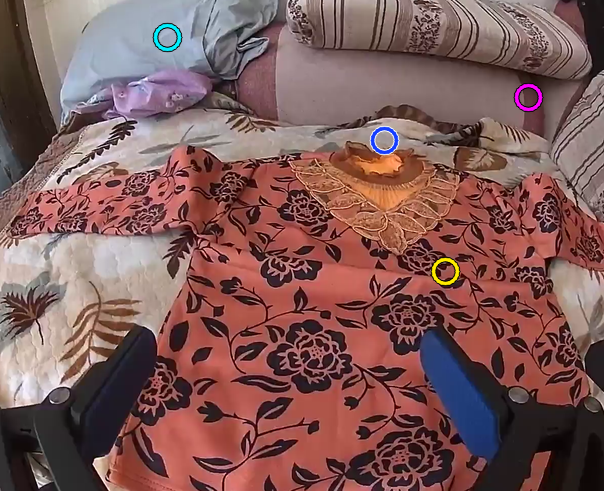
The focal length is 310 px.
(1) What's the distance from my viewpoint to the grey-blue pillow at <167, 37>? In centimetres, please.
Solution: It's about 57.6 centimeters away.
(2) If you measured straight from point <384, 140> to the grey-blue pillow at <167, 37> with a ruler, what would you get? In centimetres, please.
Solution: Around 56.6 centimeters, point to point.
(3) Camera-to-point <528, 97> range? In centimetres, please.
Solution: Point <528, 97> sits about 57.9 centimeters away.
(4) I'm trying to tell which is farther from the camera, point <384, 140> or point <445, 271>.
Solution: My answer is point <384, 140>.
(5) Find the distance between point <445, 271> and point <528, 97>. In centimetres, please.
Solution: Estimated: 62.6 centimeters.
